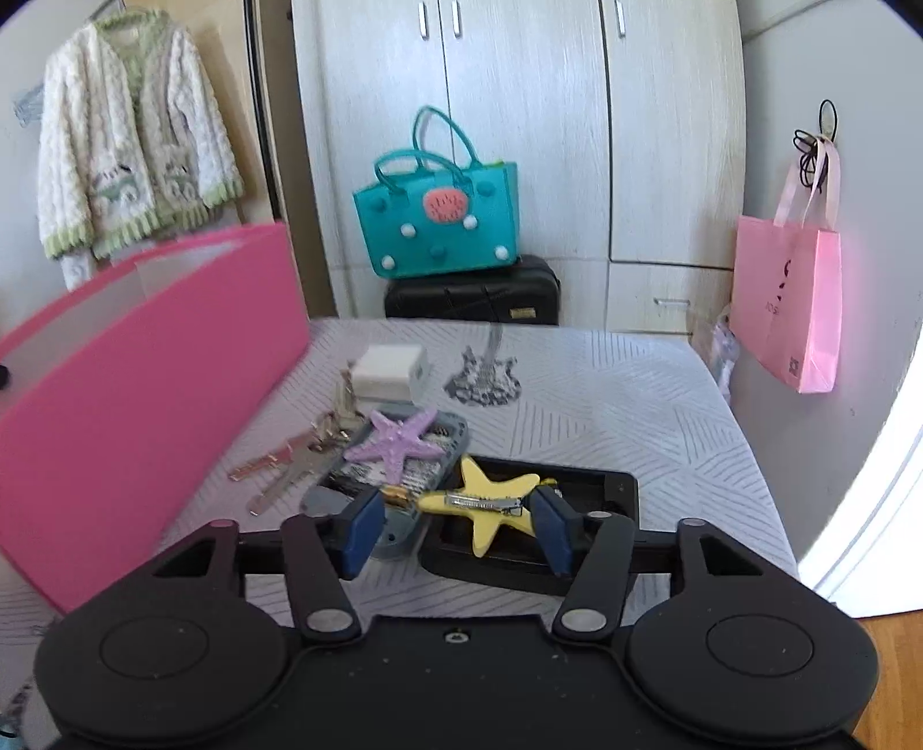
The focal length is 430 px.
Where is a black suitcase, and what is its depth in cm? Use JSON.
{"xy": [472, 295], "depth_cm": 82.5}
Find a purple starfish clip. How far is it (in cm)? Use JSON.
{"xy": [396, 441], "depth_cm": 22.0}
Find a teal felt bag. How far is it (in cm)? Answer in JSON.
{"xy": [438, 225], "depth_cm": 79.2}
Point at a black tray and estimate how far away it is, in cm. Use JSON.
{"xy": [611, 495], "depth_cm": 17.4}
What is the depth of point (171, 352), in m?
0.190
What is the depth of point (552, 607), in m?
0.148
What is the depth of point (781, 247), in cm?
57.2
